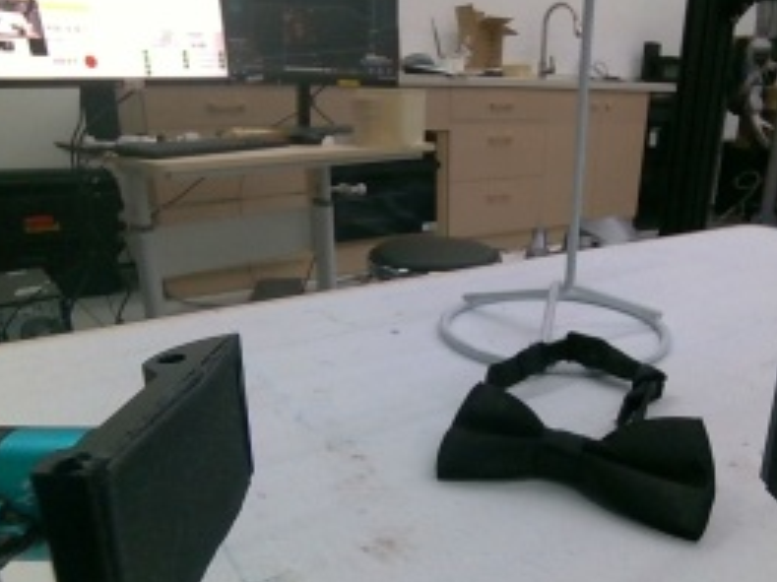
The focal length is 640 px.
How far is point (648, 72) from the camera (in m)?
3.518
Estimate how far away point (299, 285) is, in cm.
251.1
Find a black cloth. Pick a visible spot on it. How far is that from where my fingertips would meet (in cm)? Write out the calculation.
Where the fingertips would meet: at (498, 382), depth ~ 11.4 cm
Black cloth: at (639, 471), depth ~ 22.5 cm
Ahead = object depth - fingertip depth = 22.5 - 11.4 = 11.1 cm
Right of the fingertips ~ 5.9 cm
Down from the fingertips ~ 3.9 cm
Total distance = sqrt(ahead**2 + right**2 + down**2) = sqrt(11.1**2 + 5.9**2 + 3.9**2) = 13.2 cm
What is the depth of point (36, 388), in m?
0.313
